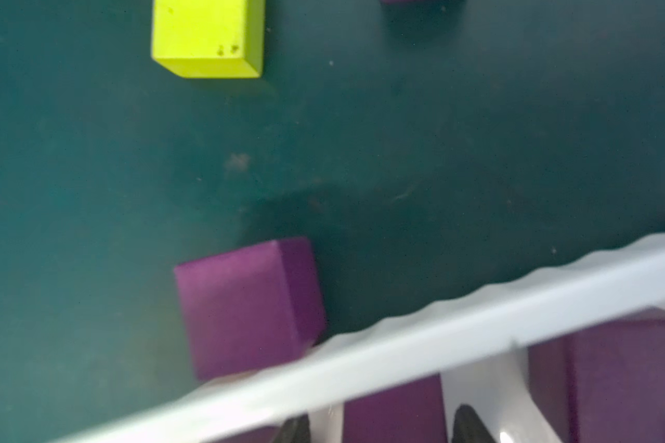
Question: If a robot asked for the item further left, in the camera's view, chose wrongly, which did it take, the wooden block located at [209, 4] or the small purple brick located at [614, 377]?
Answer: the small purple brick

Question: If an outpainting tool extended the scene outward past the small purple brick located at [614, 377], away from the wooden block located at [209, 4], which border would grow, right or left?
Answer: right

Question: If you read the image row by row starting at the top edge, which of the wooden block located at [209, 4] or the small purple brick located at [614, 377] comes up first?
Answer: the wooden block

